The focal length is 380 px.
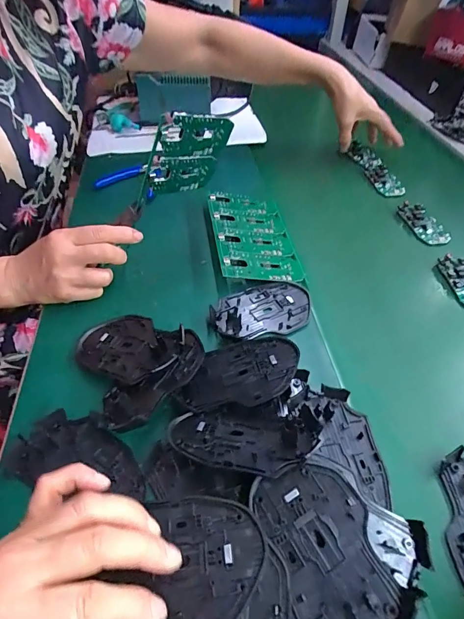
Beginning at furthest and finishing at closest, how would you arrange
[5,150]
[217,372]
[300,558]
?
[5,150], [217,372], [300,558]

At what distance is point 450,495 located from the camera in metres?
0.298

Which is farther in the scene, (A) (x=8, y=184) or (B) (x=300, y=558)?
(A) (x=8, y=184)

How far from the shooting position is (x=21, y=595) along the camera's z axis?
0.177 m

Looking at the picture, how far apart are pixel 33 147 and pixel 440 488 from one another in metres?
0.547

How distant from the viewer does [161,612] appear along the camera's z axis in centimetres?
20.5

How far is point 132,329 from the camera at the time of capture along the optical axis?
39.1 centimetres

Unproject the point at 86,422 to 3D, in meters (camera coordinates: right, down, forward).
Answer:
(-0.125, 0.097, 0.325)

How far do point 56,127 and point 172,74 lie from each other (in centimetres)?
31.0

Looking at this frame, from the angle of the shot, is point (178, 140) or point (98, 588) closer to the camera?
point (98, 588)

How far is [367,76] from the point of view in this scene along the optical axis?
1.069 metres

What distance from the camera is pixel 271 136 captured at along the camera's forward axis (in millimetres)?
728

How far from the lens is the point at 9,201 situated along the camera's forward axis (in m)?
0.452

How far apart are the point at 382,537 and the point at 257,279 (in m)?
0.272

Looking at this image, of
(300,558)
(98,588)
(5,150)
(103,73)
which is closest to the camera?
(98,588)

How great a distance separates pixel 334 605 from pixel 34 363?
0.309m

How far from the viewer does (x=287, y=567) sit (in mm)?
239

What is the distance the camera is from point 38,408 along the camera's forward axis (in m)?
0.327

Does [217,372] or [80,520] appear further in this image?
[217,372]

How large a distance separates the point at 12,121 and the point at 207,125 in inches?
9.02

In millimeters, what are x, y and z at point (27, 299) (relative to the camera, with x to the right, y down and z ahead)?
(-230, -11, 425)

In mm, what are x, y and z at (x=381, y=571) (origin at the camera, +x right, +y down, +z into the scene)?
(94, 163, 236)

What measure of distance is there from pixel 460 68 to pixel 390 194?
0.429 meters
